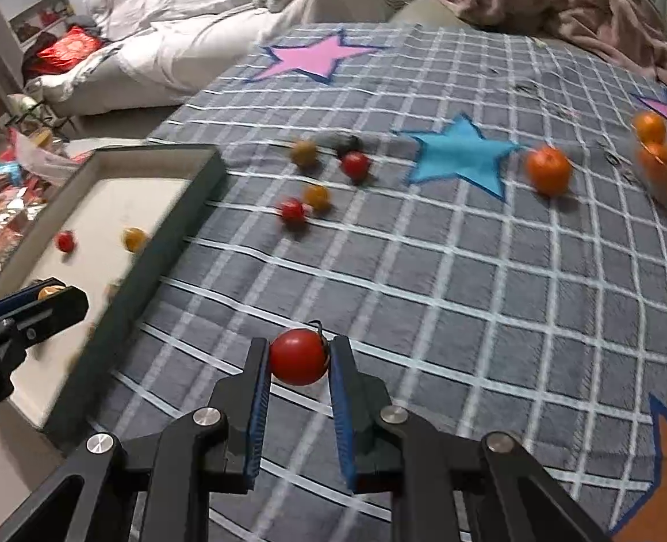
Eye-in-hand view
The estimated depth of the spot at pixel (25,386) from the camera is 21.0 cm.
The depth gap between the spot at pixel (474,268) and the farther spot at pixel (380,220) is 3.8 cm.
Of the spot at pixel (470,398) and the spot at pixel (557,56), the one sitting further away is the spot at pixel (557,56).
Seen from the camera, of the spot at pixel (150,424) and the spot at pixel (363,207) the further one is the spot at pixel (363,207).
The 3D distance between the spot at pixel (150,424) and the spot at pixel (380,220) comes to 21.7 cm.
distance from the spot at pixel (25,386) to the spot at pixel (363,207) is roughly 33.6 cm
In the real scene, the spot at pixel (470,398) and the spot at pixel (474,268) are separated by 8.7 cm, point to point.
